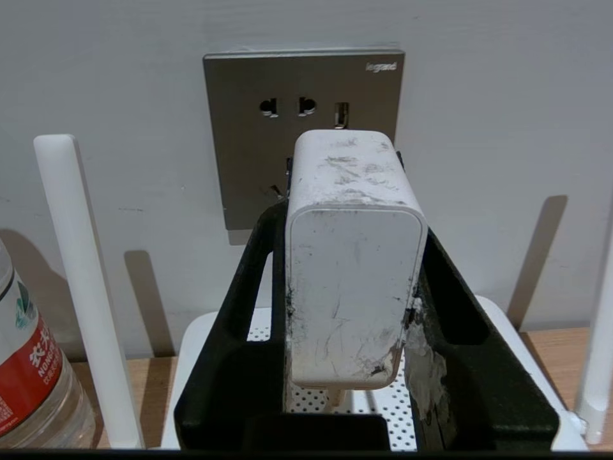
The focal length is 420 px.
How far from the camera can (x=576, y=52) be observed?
0.206 metres

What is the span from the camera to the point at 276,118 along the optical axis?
0.636ft

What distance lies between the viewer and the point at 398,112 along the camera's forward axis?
19.9 centimetres

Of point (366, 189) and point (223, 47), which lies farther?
point (223, 47)

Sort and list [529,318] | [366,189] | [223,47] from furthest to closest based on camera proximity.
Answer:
[529,318] > [223,47] > [366,189]

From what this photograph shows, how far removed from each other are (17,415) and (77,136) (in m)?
0.126

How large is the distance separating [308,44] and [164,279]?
15.4 centimetres

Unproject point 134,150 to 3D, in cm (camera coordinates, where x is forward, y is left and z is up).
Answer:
(20.3, 8.5, 3.9)

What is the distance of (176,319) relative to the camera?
0.266 meters

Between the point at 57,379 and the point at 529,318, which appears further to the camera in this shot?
the point at 529,318

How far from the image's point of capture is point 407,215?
6.8 centimetres

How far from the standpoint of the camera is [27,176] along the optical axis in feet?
0.676

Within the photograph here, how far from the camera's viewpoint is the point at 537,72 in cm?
20.8

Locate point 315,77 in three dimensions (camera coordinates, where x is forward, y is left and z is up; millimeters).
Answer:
(185, -4, 68)

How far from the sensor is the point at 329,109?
7.67 inches

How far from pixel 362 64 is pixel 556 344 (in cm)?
25.2

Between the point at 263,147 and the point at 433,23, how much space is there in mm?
95
